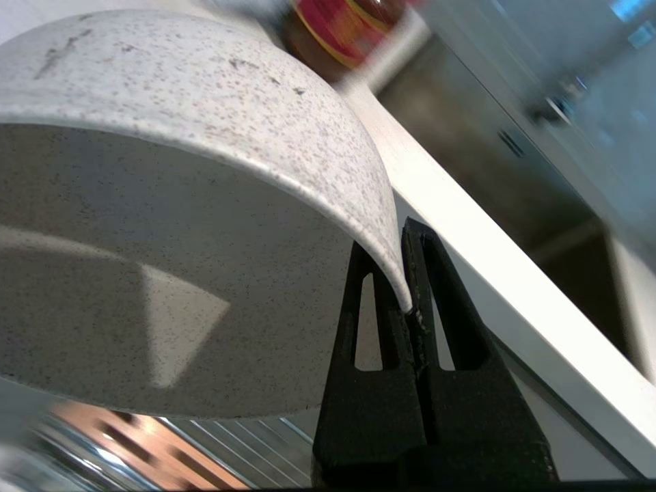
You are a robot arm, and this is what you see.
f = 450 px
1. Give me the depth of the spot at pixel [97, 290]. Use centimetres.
16.9 cm
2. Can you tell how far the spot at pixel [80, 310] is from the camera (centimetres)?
16.4 cm
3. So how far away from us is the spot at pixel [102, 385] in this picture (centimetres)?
16.2 cm
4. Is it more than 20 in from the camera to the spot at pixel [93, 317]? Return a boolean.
False
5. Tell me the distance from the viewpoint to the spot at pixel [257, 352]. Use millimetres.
180 mm
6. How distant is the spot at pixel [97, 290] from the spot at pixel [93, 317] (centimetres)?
1.0 cm
